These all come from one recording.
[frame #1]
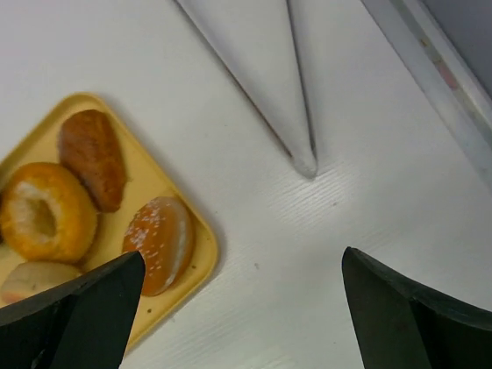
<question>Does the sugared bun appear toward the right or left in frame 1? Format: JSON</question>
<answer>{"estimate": "left"}</answer>
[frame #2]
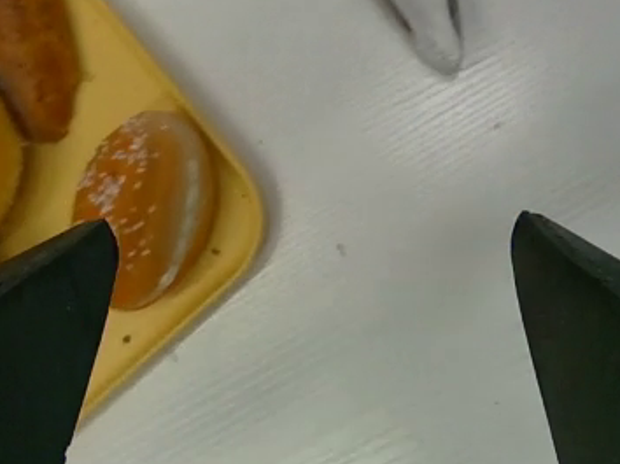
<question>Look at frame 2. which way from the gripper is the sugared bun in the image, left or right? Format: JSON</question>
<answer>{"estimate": "left"}</answer>
